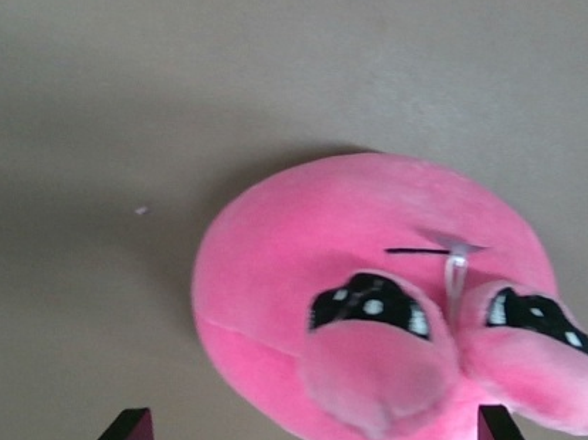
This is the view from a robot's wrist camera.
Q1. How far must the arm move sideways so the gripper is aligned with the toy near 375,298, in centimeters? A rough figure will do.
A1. 2 cm right

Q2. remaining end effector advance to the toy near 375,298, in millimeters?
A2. approximately 40 mm

